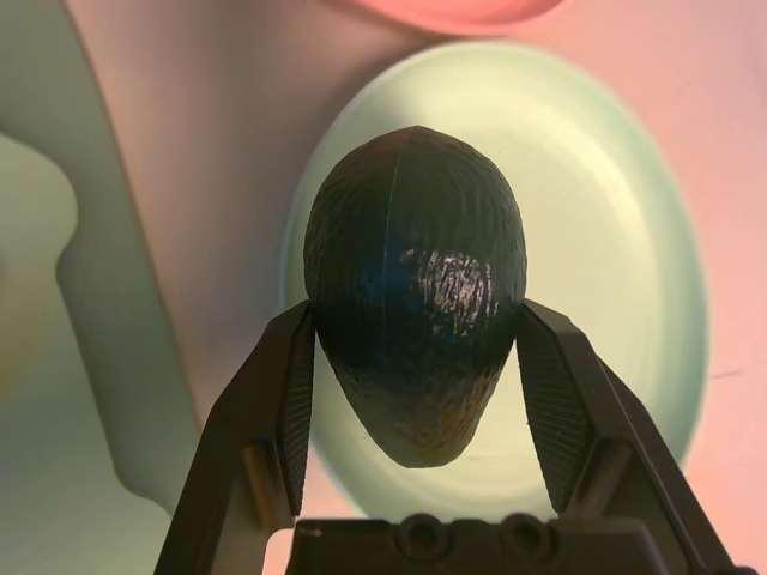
Input: how wide would u say the dark green avocado is
Output: I'd put it at 5.1 cm.
Input: Does the mint green plate or the dark green avocado sit farther from the camera?
Output: That would be the mint green plate.
Input: How long does the dark green avocado measure from end to end?
Output: About 8.4 cm, I think.
